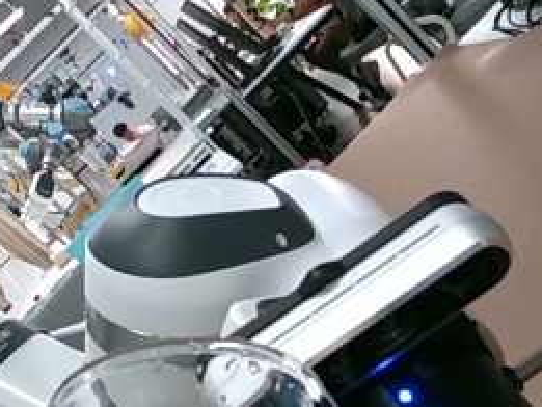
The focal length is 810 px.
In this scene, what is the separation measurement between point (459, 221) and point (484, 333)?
71 mm

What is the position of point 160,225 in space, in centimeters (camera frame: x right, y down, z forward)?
(-5.3, 1.0, 38.6)

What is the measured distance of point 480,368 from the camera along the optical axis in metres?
0.314

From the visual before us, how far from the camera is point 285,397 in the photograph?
164 mm

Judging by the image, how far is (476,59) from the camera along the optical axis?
1222 millimetres

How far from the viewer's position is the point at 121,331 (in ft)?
1.258

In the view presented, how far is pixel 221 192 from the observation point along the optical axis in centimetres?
40.4

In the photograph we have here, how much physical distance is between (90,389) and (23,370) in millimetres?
309

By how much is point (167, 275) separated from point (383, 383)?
0.384 feet

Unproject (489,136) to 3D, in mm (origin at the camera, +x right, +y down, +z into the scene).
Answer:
(257, -80, 953)

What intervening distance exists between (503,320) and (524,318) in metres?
0.021

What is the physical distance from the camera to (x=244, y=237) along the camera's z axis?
380 millimetres

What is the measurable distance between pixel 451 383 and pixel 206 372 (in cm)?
16.1

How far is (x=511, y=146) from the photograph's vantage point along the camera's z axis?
872 mm

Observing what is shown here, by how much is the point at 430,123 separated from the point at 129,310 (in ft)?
2.805

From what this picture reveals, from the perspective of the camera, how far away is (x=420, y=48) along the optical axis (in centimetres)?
142.3

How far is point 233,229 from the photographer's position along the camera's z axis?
382mm

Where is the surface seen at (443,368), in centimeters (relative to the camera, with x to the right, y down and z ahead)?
(6.5, 6.3, 31.0)
